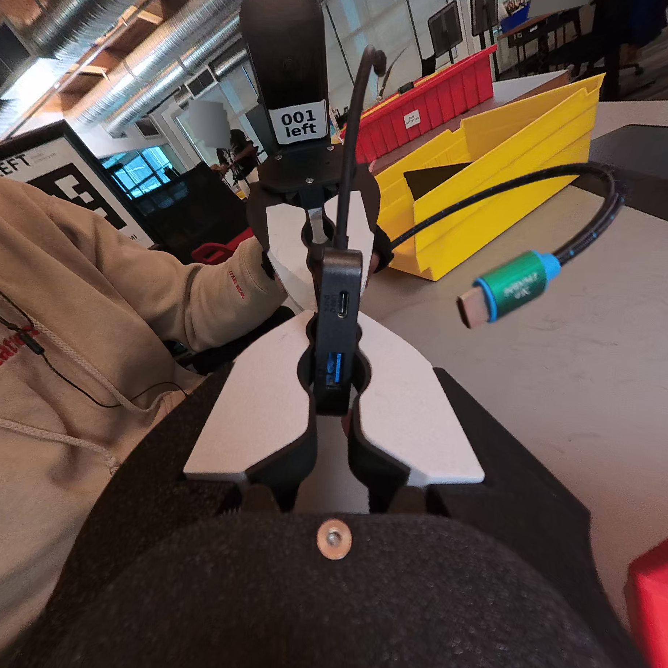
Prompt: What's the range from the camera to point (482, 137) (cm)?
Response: 48.0 centimetres.

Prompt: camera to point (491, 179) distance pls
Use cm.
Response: 31.9 centimetres.

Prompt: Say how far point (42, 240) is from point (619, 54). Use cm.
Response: 400.8 centimetres.

